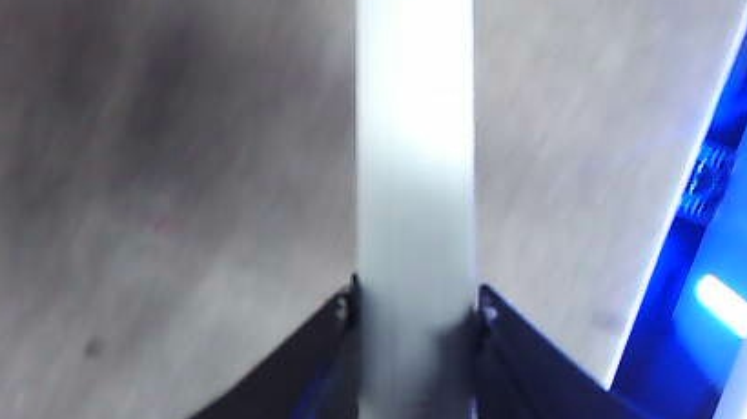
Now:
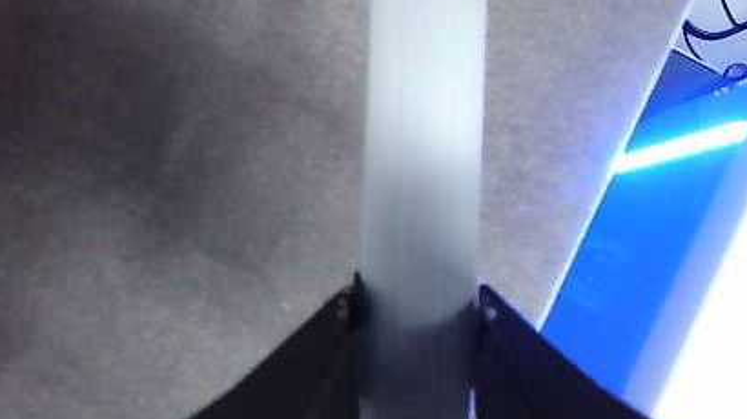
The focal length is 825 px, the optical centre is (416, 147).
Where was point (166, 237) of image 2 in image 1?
[339, 130]
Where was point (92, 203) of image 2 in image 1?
[275, 106]
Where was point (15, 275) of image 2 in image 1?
[221, 172]
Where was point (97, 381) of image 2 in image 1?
[296, 256]
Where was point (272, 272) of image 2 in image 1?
hidden
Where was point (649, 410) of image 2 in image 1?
out of view
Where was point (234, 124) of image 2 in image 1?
hidden
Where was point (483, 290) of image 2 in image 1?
on the gripper
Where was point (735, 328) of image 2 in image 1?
out of view
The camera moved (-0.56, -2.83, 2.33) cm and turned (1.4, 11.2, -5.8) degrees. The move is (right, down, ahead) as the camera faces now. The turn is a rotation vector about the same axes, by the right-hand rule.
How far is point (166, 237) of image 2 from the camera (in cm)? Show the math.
In image 1: (339, 130)
Lens distortion: small
With the camera's turn undone = (339, 130) rotated by (-1.4, -11.2, 5.8) degrees = (173, 134)
Disparity in y = 134 - 237 = -103 px
Pixels from centre = 134 - 147 = -13 px
Depth = (focal length · move down - pixels from centre · move ahead) / disparity = (825 · (-2.83) - (-13) · 2.33) / (-103) = (-2334.75 - (-30.29)) / (-103) = -2304.46 / (-103) = 22.4 cm
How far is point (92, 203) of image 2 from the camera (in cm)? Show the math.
In image 1: (275, 106)
Lens distortion: small
With the camera's turn undone = (275, 106) rotated by (-1.4, -11.2, 5.8) degrees = (106, 101)
Disparity in y = 101 - 203 = -102 px
Pixels from centre = 101 - 147 = -46 px
Depth = (focal length · move down - pixels from centre · move ahead) / disparity = (825 · (-2.83) - (-46) · 2.33) / (-102) = (-2334.75 - (-107.18)) / (-102) = -2227.57 / (-102) = 21.8 cm
